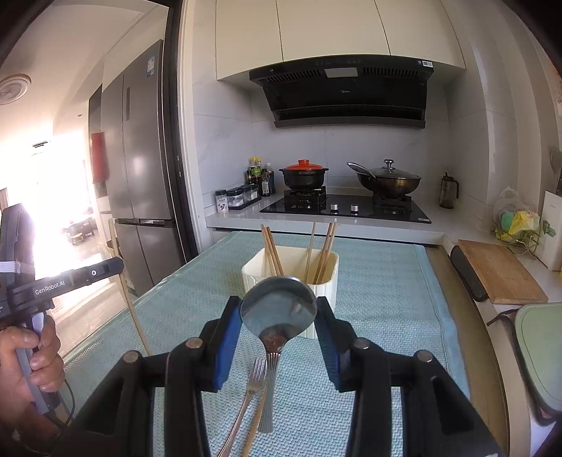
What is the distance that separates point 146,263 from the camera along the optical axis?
50.96 inches

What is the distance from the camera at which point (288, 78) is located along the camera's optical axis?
0.938 metres

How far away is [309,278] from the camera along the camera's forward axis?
433 mm

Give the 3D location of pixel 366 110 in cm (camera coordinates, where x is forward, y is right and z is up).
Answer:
(99.8, 46.4, 64.7)

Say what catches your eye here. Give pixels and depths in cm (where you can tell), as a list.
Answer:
- wooden cutting board (501,271)
- metal spoon (275,340): 10.4 cm
- fork (253,380): 28.2 cm
- lidded wok (389,179): 82.2 cm
- chopstick (257,417)
- red-lidded pot (304,173): 101.6 cm

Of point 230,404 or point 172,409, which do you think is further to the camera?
point 230,404

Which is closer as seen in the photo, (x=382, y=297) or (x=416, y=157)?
(x=382, y=297)

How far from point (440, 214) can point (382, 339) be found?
2.630 ft

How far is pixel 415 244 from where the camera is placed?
686 mm

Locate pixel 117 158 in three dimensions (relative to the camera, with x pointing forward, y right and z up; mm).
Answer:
(1107, -1085, 490)

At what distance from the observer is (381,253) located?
0.660m

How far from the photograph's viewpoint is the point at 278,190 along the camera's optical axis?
145.0 centimetres

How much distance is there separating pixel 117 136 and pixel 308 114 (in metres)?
1.216

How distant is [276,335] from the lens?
0.345 ft

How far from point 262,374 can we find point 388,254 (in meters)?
0.539

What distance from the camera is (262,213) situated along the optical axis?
0.979 m

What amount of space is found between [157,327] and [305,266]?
359mm

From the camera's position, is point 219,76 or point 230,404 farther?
point 219,76
